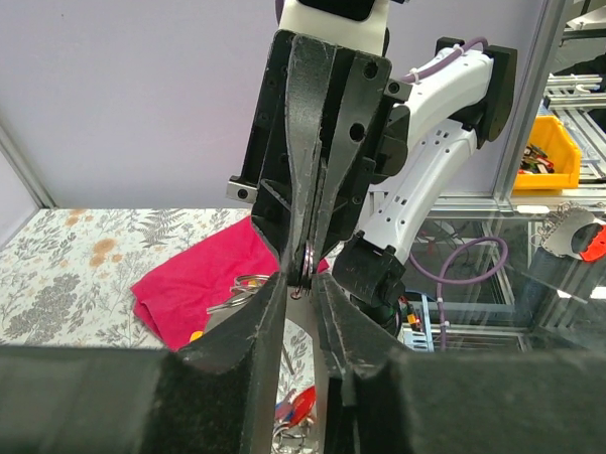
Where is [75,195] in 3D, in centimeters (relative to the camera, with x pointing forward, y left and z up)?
(92.7, 54.0, 7.4)

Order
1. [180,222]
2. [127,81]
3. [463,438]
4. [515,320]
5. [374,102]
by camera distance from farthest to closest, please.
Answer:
1. [180,222]
2. [127,81]
3. [515,320]
4. [374,102]
5. [463,438]

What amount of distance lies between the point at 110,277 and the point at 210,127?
338mm

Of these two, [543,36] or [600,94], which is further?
[600,94]

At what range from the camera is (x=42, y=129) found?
0.82 meters

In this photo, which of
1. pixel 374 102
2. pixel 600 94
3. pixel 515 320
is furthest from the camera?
pixel 600 94

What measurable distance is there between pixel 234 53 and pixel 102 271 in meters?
0.46

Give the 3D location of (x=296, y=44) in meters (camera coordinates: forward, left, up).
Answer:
(0.184, 0.003, 0.086)

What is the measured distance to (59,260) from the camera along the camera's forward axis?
762 mm

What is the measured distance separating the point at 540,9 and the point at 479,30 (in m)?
0.08

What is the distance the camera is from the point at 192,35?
2.165ft

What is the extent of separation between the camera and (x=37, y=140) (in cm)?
83.4

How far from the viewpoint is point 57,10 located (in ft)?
2.16

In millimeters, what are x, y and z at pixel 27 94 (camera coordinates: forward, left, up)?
(765, 538, 260)

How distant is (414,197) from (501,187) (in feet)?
1.18

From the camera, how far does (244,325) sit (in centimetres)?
9.2

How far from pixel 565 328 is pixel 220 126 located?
670mm

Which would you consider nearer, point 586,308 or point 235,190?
point 235,190

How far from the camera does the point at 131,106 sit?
75.7 centimetres

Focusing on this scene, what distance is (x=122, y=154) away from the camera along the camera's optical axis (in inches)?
32.87

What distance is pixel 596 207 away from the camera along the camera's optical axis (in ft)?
2.39

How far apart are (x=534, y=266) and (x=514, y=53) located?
14.14 inches

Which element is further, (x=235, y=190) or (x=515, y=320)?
(x=515, y=320)
